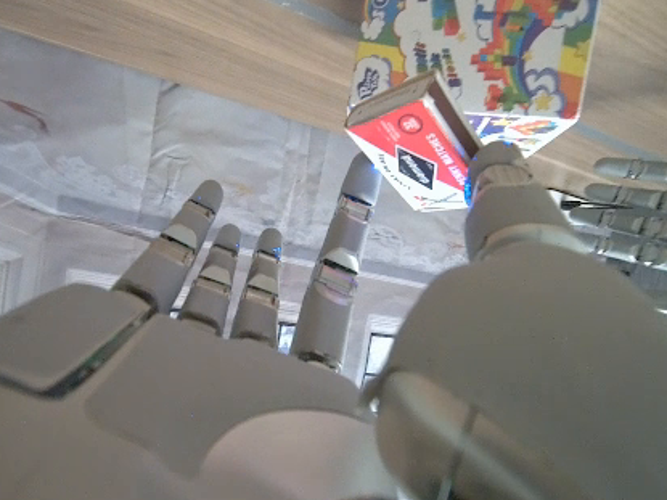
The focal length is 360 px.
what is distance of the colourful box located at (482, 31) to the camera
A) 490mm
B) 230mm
B)
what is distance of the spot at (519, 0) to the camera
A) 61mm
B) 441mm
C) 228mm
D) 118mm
C)
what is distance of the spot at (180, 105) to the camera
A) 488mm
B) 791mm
A)
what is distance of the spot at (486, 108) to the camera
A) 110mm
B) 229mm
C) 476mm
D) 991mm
B)
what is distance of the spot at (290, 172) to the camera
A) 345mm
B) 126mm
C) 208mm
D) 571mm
D)
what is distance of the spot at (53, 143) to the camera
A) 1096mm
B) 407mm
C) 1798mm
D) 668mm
B)
